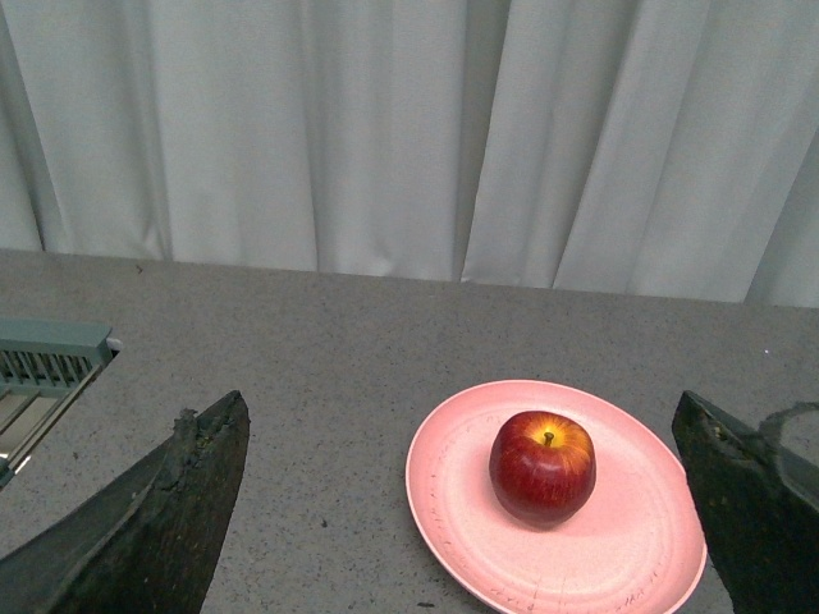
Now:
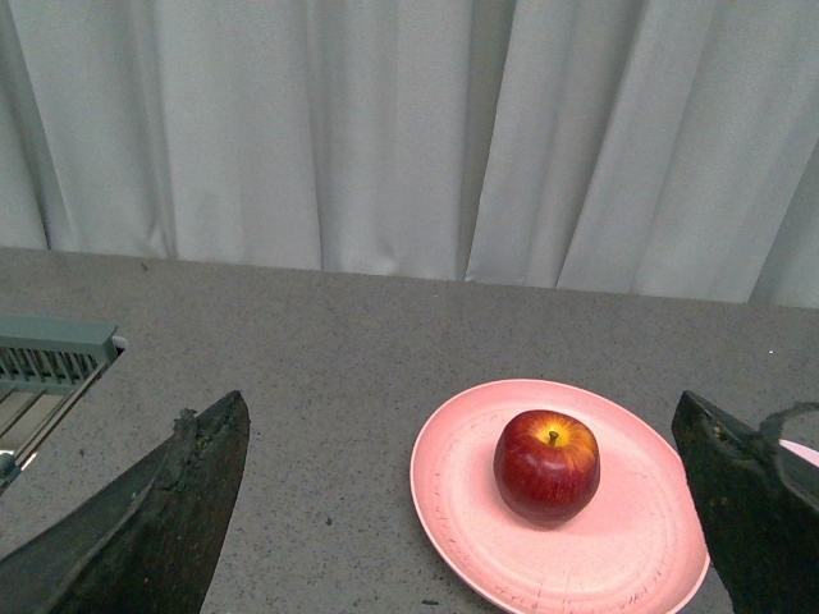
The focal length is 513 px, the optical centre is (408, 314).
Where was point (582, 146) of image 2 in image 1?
[578, 146]
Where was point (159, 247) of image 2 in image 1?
[154, 248]
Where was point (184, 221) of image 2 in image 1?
[180, 223]
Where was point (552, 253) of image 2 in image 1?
[548, 253]
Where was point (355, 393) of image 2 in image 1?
[350, 394]
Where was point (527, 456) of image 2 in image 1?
[523, 457]
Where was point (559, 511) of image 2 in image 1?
[555, 512]
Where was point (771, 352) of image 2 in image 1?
[766, 351]
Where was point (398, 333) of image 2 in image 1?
[394, 334]
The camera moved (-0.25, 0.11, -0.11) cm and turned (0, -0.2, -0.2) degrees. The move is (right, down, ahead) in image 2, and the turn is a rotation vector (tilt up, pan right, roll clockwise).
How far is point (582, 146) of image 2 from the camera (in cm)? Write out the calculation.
Match in image 1: (578, 146)
Lens distortion: small
With the camera's turn undone = (578, 146) rotated by (0, 0.2, 0.2) degrees = (581, 146)
Shift in x = 581 - 582 = -1 px, too small to triangulate
Depth ≈ 60.4 cm
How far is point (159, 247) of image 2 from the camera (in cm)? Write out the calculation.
Match in image 1: (154, 248)
Lens distortion: small
With the camera's turn undone = (154, 248) rotated by (0, 0.2, 0.2) degrees = (156, 247)
Shift in x = 156 - 159 = -3 px, too small to triangulate
Depth ≈ 73.4 cm
